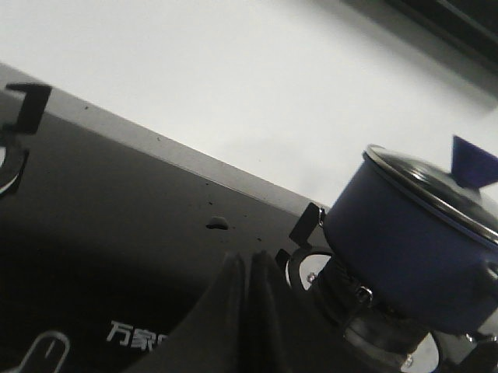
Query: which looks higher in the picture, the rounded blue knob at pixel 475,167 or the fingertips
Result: The rounded blue knob at pixel 475,167
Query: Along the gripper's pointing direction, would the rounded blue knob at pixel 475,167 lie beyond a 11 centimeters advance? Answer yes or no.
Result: Yes
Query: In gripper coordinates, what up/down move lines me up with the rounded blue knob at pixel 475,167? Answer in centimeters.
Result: 4 centimeters down
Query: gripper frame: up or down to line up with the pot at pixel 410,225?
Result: Down
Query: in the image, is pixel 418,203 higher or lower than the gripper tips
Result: Higher
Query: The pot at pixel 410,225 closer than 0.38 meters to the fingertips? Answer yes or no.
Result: Yes
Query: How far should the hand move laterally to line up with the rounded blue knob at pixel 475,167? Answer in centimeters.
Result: 19 centimeters right
